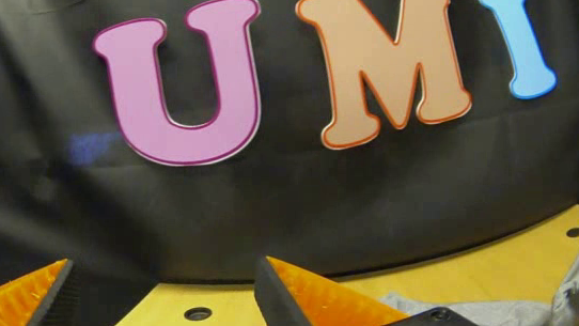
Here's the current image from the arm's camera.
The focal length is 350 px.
Find the depth of pixel (81, 181). [centimetres] Return JSON.
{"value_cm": 56.7}

Find the depth of pixel (311, 186). [centimetres] Return JSON.
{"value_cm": 62.9}

Find the depth of pixel (87, 27). [centimetres] Return JSON.
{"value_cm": 52.8}

Find the depth of pixel (14, 31). [centimetres] Return JSON.
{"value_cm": 48.3}

Find the depth of pixel (422, 108). [centimetres] Return JSON.
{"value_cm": 62.6}

Find the depth of pixel (183, 52). [centimetres] Return JSON.
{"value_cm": 55.9}

